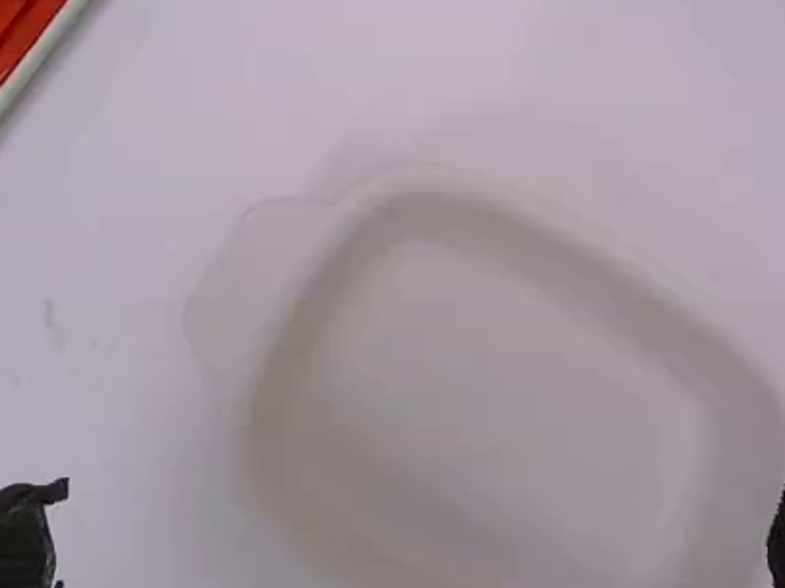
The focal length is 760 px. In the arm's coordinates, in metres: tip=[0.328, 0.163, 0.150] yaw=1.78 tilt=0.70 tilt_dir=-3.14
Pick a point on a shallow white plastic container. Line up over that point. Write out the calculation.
Shallow white plastic container: pixel (510, 424)
Spot straight below the gripper: (332, 457)
Gap right in the image ≈ 0.067 m
Gap up in the image ≈ 0.011 m
Image right, in the arm's axes = (cos(yaw), sin(yaw)) = (cos(1.78), sin(1.78)) = (-0.208, 0.978)
Image up, in the arm's axes = (-sin(yaw), cos(yaw)) = (-0.978, -0.208)
Move = gap right · image right + gap up · image up = 0.067 · (-0.208, 0.978) + 0.011 · (-0.978, -0.208) = (-0.025, 0.063) m
Goal = tip + move = (0.328, 0.163) + (-0.025, 0.063) = (0.303, 0.226) m
Distance to move = √((-0.025)² + 0.063²) = 0.068 m
Lined up before the move (within 0.02 m)? 0.068 ≥ 0.02, so no
